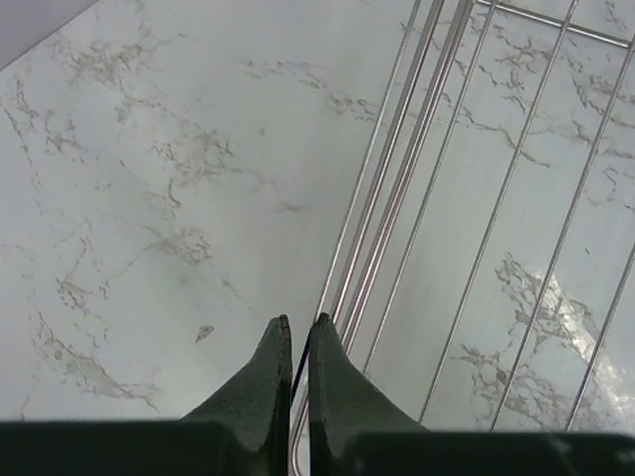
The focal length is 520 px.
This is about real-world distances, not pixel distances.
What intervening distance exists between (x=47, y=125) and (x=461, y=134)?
0.21m

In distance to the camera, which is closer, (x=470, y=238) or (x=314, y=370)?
(x=314, y=370)

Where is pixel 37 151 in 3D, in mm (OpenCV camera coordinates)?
(-144, -45, 263)

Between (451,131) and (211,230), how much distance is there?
0.414 ft

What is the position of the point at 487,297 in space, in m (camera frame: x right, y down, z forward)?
(0.081, 0.028, 0.246)

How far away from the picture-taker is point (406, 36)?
9.98 inches

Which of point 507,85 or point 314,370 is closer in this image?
point 314,370

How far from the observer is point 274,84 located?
25.7cm

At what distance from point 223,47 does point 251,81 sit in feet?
0.07

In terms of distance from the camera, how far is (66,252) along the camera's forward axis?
26.0cm

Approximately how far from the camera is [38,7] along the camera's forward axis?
247mm

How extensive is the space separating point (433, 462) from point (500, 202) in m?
0.23

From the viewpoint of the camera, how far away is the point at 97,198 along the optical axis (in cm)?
26.0

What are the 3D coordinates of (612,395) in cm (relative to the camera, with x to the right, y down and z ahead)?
(14.0, 7.5, 24.1)

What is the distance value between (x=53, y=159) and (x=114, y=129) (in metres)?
0.04

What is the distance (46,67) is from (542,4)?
0.812 feet

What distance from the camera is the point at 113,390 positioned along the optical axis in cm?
25.6

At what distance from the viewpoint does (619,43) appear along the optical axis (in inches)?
9.74

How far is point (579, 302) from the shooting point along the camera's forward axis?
0.24 m

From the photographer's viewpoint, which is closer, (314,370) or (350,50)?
(314,370)

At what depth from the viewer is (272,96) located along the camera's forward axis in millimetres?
256
